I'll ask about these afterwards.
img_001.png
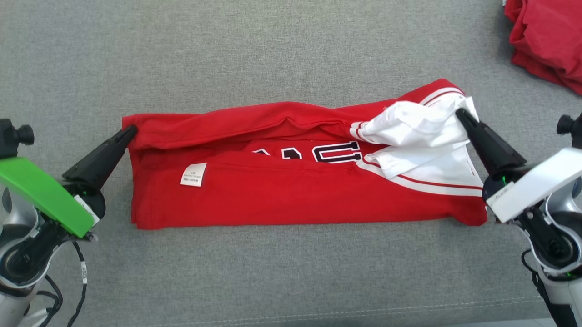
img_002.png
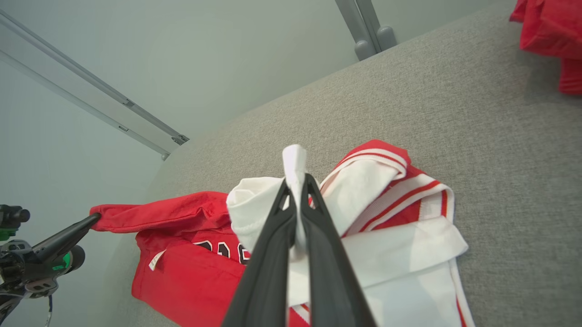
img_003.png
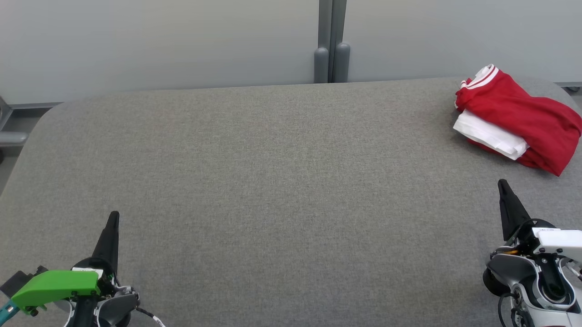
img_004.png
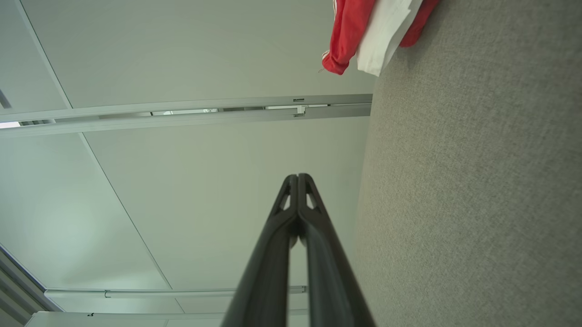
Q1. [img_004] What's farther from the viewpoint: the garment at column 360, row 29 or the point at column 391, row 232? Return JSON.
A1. {"answer": "point at column 391, row 232"}

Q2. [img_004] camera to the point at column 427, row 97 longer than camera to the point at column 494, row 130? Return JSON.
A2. {"answer": true}

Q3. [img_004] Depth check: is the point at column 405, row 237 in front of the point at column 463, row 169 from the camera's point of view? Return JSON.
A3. {"answer": false}

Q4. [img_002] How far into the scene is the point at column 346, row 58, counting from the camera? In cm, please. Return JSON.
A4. {"answer_cm": 61.3}

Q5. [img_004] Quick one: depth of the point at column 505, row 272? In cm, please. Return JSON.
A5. {"answer_cm": 12.4}

